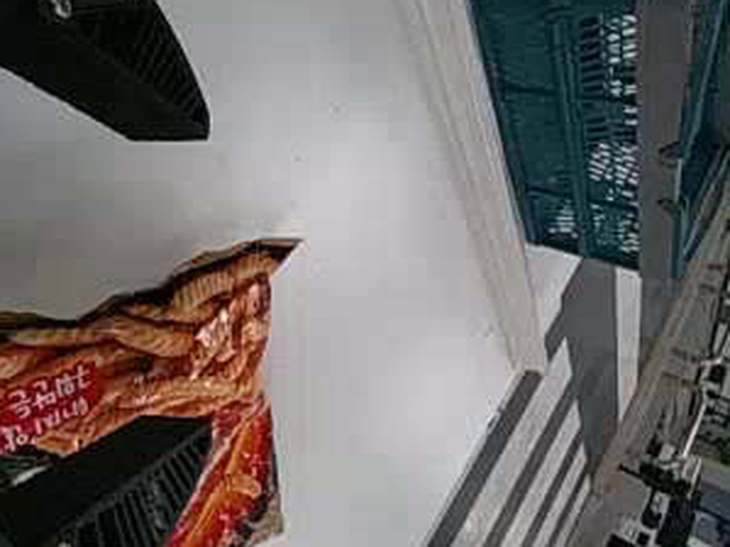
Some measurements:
<question>closer to camera: point (x=523, y=96) or the snack bag at (x=172, y=321)?
a: point (x=523, y=96) b: the snack bag at (x=172, y=321)</question>
<answer>b</answer>
<question>Is point (x=23, y=345) at less than 7 centimeters from the camera?
a: No b: Yes</question>
<answer>a</answer>
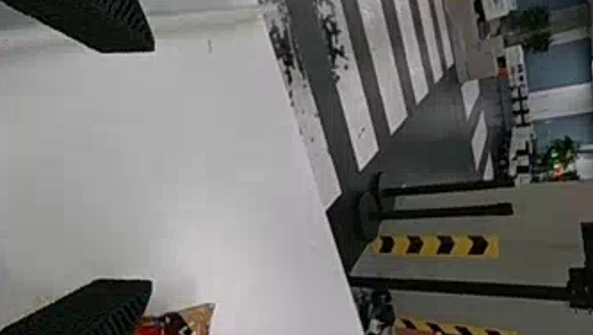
<question>closer to camera: point (x=494, y=9) or point (x=189, y=154)?
a: point (x=494, y=9) b: point (x=189, y=154)</question>
<answer>b</answer>
<question>Is point (x=494, y=330) at less than 370 centimeters from the camera?
a: No b: Yes</question>
<answer>b</answer>
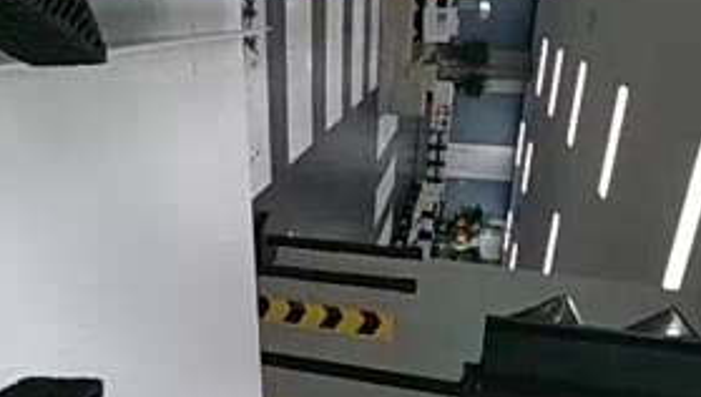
<question>closer to camera: point (x=548, y=79) or point (x=466, y=86)?
a: point (x=466, y=86) b: point (x=548, y=79)</question>
<answer>b</answer>
<question>Is point (x=66, y=295) at less than 20 centimeters from the camera?
a: Yes b: No</question>
<answer>b</answer>
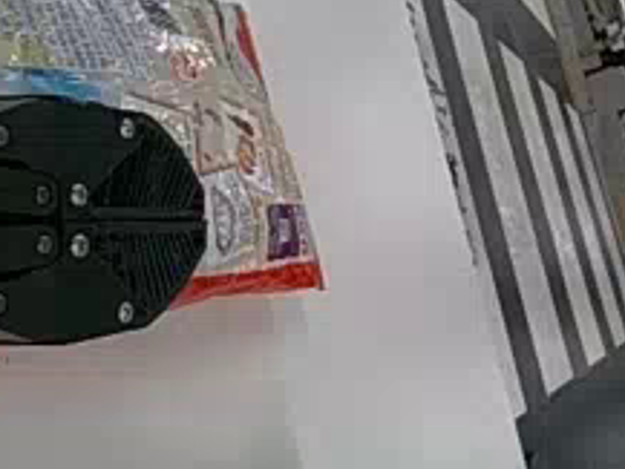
<question>closer to camera: point (x=462, y=208) or the snack bag at (x=237, y=156)?
a: point (x=462, y=208) b: the snack bag at (x=237, y=156)</question>
<answer>b</answer>
<question>Is point (x=335, y=338) at less than 60 centimeters from the camera?
a: Yes b: No</question>
<answer>a</answer>
